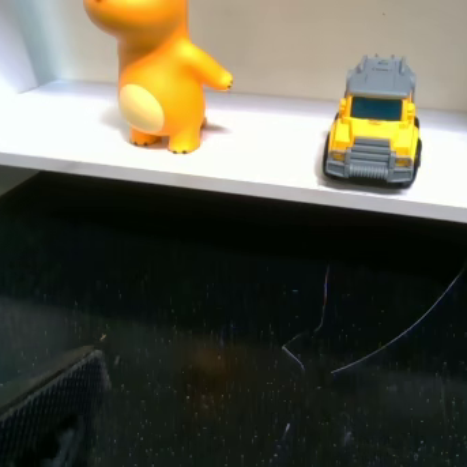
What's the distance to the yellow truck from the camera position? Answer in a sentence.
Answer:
The z-distance from the camera to the yellow truck is 269 millimetres.
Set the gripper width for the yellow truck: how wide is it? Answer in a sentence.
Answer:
The yellow truck is roughly 52 millimetres across.
